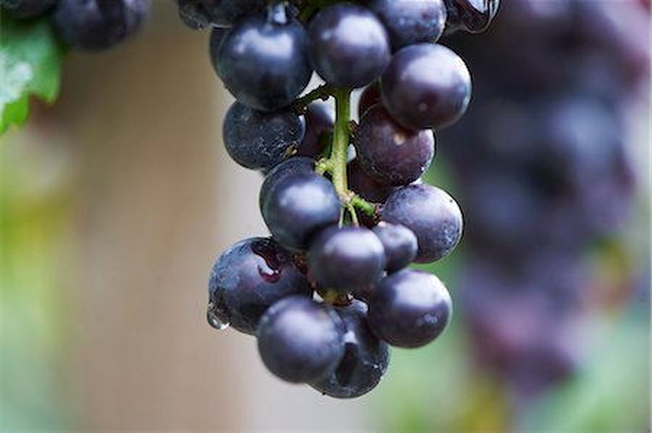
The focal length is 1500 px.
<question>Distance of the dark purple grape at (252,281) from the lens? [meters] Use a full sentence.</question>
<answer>The dark purple grape at (252,281) is at a depth of 0.270 meters.</answer>
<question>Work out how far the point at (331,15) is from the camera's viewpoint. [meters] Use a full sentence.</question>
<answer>Looking through the camera, the point at (331,15) is about 0.262 meters away.</answer>
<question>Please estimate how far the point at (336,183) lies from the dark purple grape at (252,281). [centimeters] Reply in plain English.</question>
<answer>Straight-line distance, the point at (336,183) to the dark purple grape at (252,281): 2.3 centimeters.</answer>
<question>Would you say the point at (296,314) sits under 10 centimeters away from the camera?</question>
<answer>no</answer>
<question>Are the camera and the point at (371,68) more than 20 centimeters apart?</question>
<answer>yes</answer>
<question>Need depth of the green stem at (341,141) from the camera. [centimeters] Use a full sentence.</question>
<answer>From the viewpoint of this photo, the green stem at (341,141) is 27.0 centimeters away.</answer>
